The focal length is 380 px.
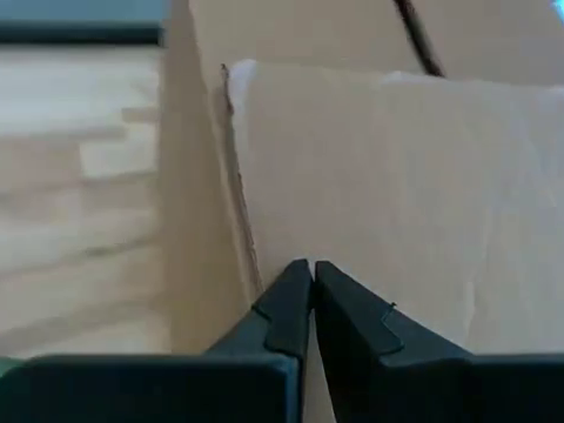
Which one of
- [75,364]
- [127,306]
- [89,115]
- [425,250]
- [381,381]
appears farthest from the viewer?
[89,115]

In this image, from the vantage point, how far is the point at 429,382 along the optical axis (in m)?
0.042

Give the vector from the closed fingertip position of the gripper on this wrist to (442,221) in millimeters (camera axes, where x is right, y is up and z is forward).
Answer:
(52, 16, 35)

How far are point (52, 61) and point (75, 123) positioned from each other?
3.69 inches

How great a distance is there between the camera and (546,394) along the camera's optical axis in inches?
1.39

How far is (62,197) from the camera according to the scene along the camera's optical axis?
0.373 metres

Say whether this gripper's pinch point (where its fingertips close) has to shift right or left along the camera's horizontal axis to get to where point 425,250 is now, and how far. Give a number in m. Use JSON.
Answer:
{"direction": "right", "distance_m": 0.043}

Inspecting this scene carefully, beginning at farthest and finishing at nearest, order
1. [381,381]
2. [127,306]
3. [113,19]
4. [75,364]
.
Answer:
[113,19] > [127,306] > [381,381] > [75,364]

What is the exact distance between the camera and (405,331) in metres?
0.066

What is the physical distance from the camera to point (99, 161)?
403 mm

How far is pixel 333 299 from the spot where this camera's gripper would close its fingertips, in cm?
2.9

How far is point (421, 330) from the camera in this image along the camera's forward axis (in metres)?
0.066

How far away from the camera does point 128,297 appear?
0.350 metres

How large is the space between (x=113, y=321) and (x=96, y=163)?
168mm

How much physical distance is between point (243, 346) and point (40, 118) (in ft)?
1.454

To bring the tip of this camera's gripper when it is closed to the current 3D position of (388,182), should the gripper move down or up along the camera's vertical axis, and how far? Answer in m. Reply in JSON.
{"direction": "up", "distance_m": 0.031}

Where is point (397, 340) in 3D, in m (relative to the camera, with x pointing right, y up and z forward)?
(0.019, -0.021, 0.063)

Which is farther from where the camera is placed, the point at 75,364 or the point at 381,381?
the point at 381,381

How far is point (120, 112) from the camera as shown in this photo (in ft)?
1.440

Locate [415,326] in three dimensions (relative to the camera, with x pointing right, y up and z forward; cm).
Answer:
(2.4, -2.0, 6.8)

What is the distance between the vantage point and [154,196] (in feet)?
1.329

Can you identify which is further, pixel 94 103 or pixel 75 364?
pixel 94 103

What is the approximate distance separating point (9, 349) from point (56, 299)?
50mm

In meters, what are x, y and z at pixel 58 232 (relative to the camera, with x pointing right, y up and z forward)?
(-0.212, -0.019, 0.356)

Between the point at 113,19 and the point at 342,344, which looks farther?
the point at 113,19

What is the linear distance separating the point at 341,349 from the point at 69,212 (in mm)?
368

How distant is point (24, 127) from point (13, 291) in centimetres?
17.6
